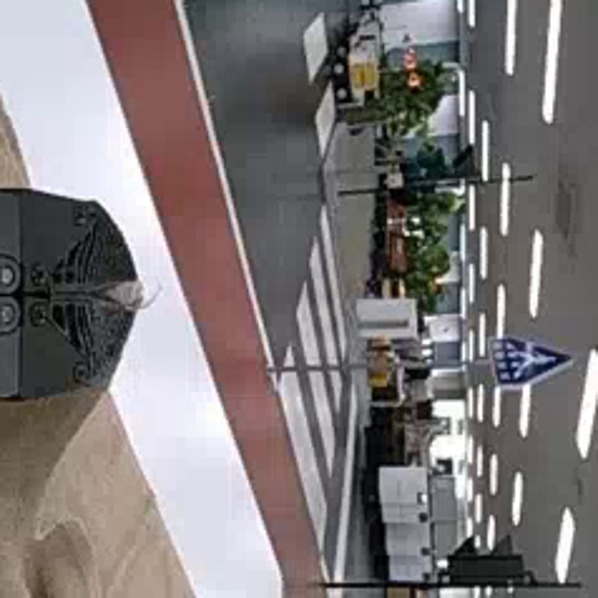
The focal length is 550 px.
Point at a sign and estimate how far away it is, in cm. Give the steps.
Pixel: (528, 363)
Edge pixels: (493, 363), (571, 363)
Size in pixels = 571 - 493 = 78 px
Physical size ≈ 47.0 cm
Depth = focal length × physical size / size in pixels = 550 × 47.0 / 78 = 331.4 cm
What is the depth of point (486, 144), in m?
10.871
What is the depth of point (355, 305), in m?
8.316
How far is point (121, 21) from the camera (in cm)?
224.9
